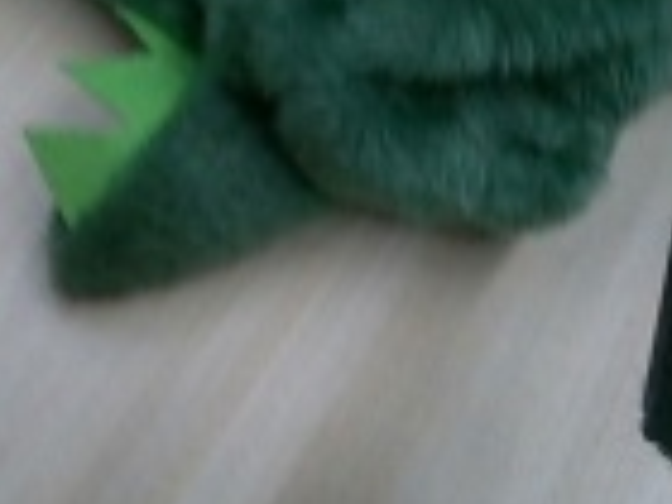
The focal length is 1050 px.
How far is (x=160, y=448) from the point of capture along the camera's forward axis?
13.9 centimetres

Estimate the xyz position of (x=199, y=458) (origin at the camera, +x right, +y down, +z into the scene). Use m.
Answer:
(-0.019, 0.028, 0.140)

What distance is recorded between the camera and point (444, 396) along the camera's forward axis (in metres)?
0.150

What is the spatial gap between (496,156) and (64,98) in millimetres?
68

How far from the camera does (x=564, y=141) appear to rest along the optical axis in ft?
0.477

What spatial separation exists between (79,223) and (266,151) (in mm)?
28

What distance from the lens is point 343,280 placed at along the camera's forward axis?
156 millimetres

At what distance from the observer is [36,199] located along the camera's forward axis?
15.4 cm

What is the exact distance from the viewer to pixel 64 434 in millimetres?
138

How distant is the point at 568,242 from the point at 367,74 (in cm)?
4.6

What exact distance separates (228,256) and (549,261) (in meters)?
0.048

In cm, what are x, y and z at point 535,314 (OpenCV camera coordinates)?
(2.8, 0.9, 15.8)

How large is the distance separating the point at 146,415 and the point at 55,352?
0.052 ft

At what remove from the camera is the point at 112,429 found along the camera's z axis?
0.457ft

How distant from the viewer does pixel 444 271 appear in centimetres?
15.9

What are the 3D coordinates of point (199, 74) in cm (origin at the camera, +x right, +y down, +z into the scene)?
(-1.9, -2.5, 14.4)

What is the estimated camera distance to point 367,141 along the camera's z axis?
14.0cm

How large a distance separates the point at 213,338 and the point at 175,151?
0.090 feet
